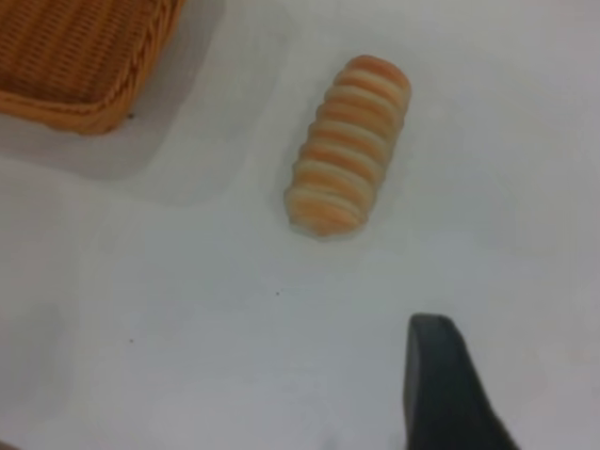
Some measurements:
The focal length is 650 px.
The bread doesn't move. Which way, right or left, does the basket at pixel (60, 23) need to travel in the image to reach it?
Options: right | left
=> right
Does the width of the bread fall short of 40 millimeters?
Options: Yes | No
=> No
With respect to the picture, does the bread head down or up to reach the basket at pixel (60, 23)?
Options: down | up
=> up
